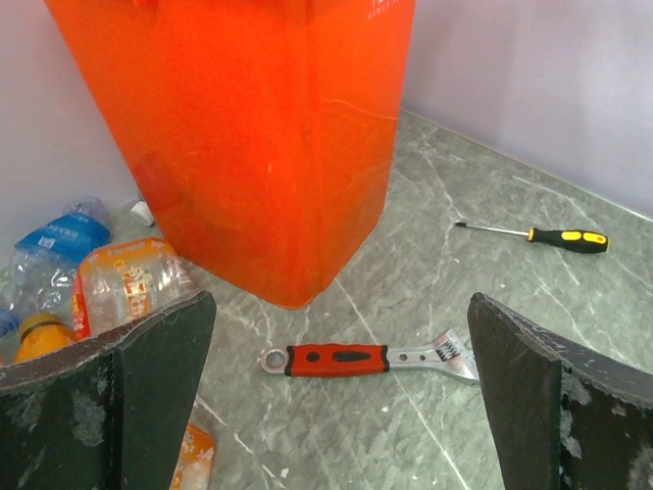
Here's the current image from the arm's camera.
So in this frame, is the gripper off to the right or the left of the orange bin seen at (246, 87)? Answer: Right
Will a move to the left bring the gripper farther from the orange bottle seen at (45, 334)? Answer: No
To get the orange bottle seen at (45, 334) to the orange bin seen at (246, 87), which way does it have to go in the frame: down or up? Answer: Up
